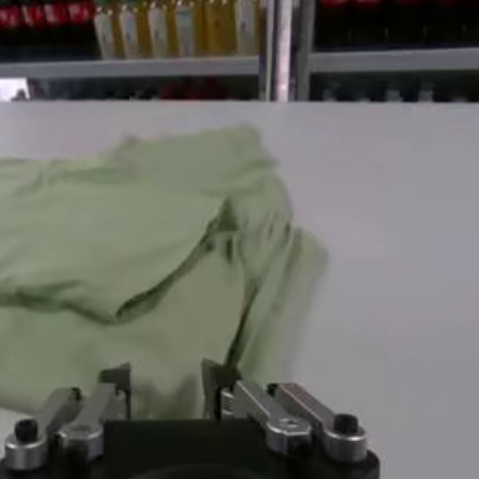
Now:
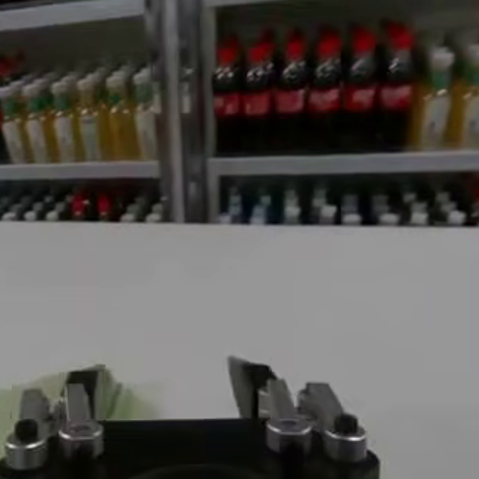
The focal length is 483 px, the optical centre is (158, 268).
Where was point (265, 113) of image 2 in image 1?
[379, 0]
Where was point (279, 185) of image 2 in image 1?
[383, 84]
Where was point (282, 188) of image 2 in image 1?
[385, 88]
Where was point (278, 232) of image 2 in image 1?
[413, 108]
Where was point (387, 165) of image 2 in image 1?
out of view
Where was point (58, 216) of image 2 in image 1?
hidden
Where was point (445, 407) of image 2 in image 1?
out of view
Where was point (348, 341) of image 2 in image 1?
out of view
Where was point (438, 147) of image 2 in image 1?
out of view
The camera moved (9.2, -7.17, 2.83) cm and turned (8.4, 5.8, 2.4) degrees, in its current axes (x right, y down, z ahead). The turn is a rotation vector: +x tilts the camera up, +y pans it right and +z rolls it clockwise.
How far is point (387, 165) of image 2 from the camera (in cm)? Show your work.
In image 1: out of view, so can't triangulate
Estimated depth: about 102.9 cm
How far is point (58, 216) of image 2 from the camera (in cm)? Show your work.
In image 1: hidden, so can't triangulate
Estimated depth: about 132.0 cm
